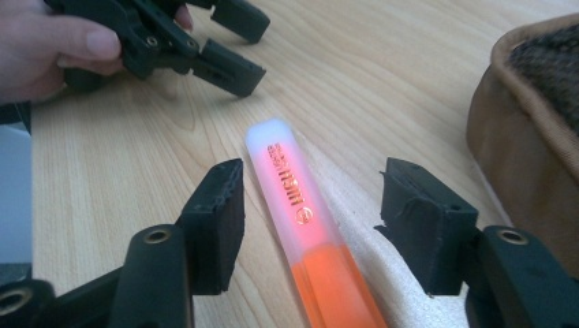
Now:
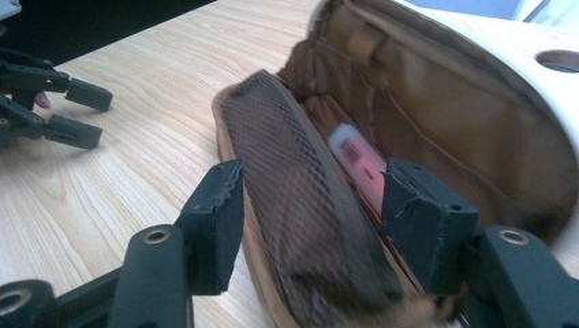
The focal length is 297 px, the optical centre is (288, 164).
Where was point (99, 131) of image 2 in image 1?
[261, 73]
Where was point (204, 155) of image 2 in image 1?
[431, 140]
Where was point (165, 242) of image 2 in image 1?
on the gripper
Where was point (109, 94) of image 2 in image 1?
[266, 20]
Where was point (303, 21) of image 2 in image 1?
out of view
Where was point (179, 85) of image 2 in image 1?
[355, 18]
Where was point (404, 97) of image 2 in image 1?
out of view
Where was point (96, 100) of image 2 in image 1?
[248, 26]
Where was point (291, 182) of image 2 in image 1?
out of view
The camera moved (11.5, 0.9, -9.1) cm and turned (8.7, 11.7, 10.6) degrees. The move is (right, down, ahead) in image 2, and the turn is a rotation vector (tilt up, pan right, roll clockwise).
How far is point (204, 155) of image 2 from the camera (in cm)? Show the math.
In image 1: (431, 140)
Lens distortion: small
With the camera's turn undone = (431, 140) rotated by (-8.7, -11.7, -10.6) degrees = (360, 167)
Shift in x = 360 − 204 = 156 px
Pixels from centre = 360 − 288 = 72 px
Depth = (focal length × move right − pixels from centre × move ahead) ÷ shift = (297 × 11.5 − 72 × (-9.1)) ÷ 156 = (3415.5 − (-655.2)) ÷ 156 = 4070.7 ÷ 156 = 26.1 cm
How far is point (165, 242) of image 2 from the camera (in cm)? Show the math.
In image 1: it moves with the camera, so can't triangulate
Depth ≈ 6.3 cm
